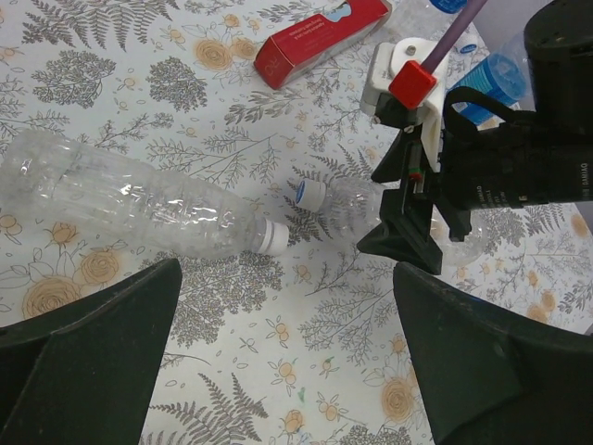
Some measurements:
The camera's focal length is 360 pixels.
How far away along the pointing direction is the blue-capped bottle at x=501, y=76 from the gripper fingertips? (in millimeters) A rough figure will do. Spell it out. three hundred ten millimetres
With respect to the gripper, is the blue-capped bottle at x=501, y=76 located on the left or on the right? right
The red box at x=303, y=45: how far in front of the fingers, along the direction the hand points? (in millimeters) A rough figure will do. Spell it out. three hundred twelve millimetres
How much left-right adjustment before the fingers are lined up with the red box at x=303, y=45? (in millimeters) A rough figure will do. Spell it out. right: fifteen millimetres
